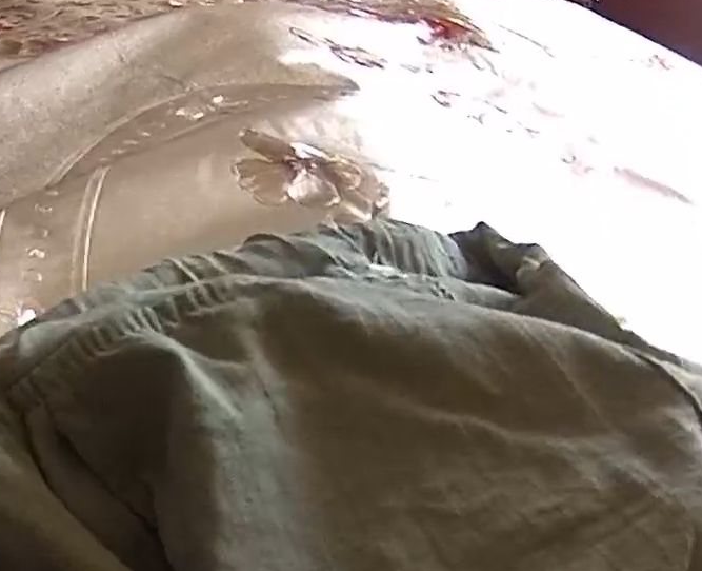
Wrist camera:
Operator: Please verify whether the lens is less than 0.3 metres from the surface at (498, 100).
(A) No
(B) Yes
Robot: A
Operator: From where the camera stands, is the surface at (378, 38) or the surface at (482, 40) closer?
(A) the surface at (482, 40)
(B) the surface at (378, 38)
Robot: B
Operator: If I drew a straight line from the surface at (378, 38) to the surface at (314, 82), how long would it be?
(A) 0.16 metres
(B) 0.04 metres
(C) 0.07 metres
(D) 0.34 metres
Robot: A
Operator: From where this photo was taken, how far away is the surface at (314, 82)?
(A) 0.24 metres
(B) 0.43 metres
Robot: B
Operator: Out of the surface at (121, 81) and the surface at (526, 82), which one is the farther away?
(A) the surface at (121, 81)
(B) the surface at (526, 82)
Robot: B
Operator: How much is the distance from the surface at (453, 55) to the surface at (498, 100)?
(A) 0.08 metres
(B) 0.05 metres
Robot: A
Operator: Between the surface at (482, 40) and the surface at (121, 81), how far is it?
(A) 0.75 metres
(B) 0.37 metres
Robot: B
